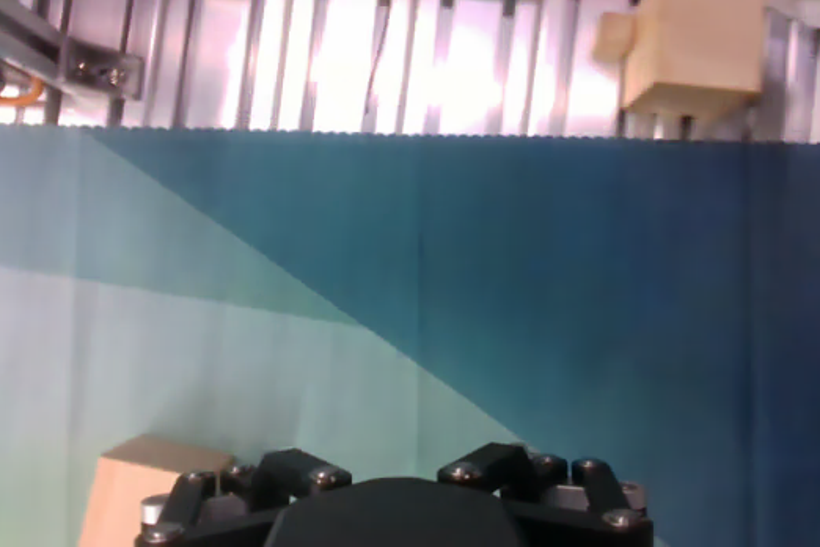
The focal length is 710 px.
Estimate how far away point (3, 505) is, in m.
0.417
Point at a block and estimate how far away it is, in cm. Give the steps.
Pixel: (693, 60)
Endpoints: (633, 45), (762, 55)
Size in the image = √((762 - 633)² + (55 - 45)²) = 129 px
Real size ≈ 7.2 cm
Distance from the camera = focal length × real size / size in the image = 710 × 7.2 / 129 = 39.6 cm
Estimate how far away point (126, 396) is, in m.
0.420
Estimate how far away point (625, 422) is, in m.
0.424
